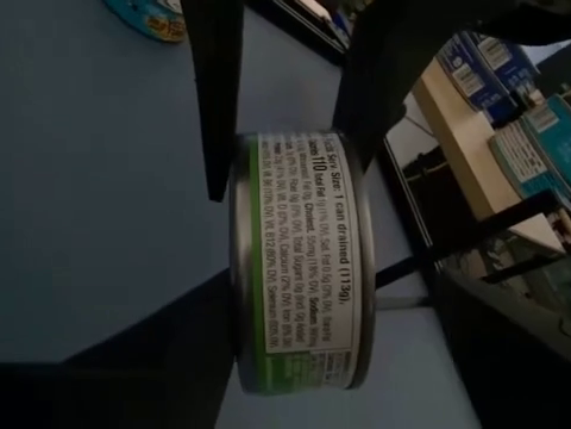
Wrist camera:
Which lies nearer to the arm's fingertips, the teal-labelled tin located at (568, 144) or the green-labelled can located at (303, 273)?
The closer one is the green-labelled can.
